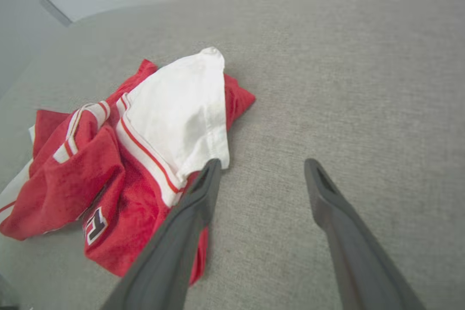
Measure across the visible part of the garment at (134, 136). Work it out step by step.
Physical size ≈ 24.3 cm
Endpoints: (42, 233), (217, 50)
Size in the image = √((217 − 42)² + (233 − 50)²) = 253 px
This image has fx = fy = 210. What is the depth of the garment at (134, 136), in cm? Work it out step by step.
Distance from the camera = focal length × physical size / size in the image = 210 × 24.3 / 253 = 20.2 cm
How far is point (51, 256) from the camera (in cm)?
20.8
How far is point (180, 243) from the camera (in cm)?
6.5
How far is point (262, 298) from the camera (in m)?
0.143
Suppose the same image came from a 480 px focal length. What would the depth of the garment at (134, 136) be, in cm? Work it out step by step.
Distance from the camera = focal length × physical size / size in the image = 480 × 24.3 / 253 = 46.1 cm
